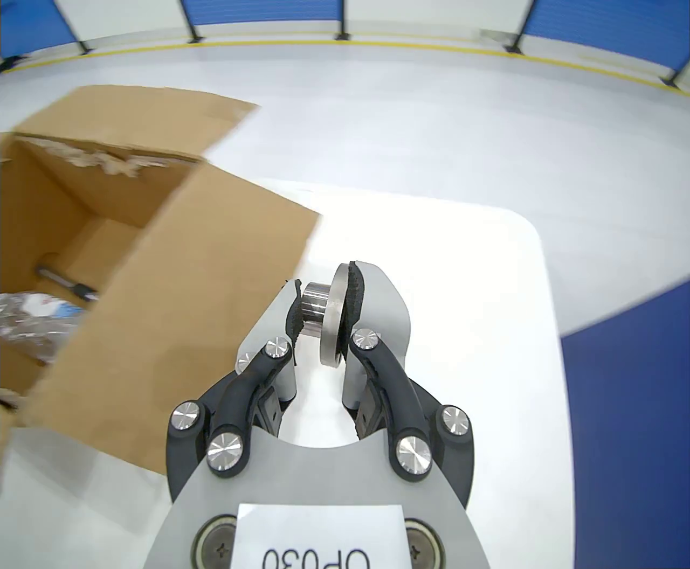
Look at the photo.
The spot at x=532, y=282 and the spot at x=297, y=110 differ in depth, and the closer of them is the spot at x=532, y=282.
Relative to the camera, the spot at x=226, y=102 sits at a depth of 0.28 meters.
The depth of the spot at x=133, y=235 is 0.41 meters.
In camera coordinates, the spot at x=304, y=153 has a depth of 1.42 meters.
